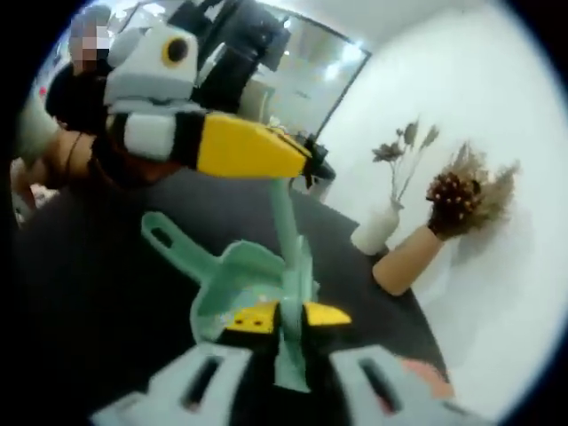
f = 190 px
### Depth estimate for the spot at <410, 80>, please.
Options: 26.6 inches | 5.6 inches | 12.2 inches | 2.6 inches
26.6 inches

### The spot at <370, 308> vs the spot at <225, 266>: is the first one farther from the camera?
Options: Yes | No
Yes

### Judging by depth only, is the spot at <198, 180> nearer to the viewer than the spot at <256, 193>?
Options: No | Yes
Yes

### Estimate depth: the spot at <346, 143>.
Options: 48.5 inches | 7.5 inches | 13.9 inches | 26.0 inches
48.5 inches

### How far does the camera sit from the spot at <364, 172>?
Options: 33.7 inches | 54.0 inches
33.7 inches

